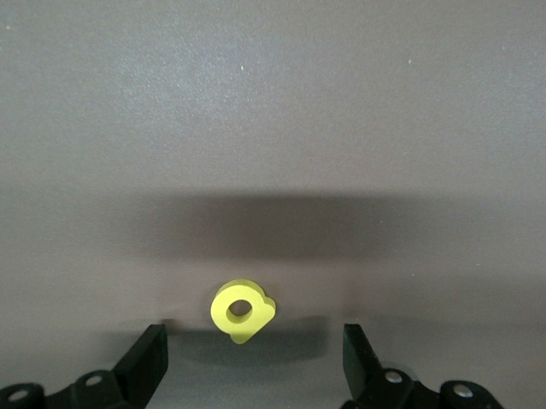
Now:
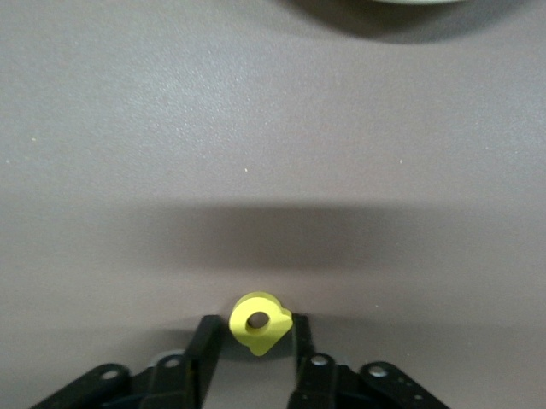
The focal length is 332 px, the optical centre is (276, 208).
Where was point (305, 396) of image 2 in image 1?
on the gripper
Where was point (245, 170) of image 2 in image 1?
[242, 68]
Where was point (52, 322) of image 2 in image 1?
[37, 234]
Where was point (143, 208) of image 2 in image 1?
[131, 109]
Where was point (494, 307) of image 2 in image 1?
[504, 225]
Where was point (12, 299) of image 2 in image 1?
out of view
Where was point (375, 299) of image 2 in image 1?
[380, 213]
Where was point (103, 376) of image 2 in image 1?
on the gripper
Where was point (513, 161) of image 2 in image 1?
[533, 63]
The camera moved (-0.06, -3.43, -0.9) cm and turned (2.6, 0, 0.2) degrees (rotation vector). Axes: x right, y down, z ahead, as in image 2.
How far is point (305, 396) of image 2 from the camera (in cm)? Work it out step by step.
Match in image 1: it moves with the camera, so can't triangulate
Estimated depth ≈ 9.0 cm
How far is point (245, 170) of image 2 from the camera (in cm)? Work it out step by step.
Match in image 1: (242, 68)
Lens distortion: small
Corrected for the turn = (242, 68) rotated by (-2.6, 0, -0.2) degrees = (242, 86)
Shift in y = 86 − 170 = -84 px
Pixels from centre = 86 − 208 = -122 px
Depth = (focal length × move down − pixels from centre × move ahead) ÷ shift = (332 × (-3.43) − (-122) × (-0.9)) ÷ (-84) = (-1138.76 − 109.8) ÷ (-84) = -1248.56 ÷ (-84) = 14.9 cm
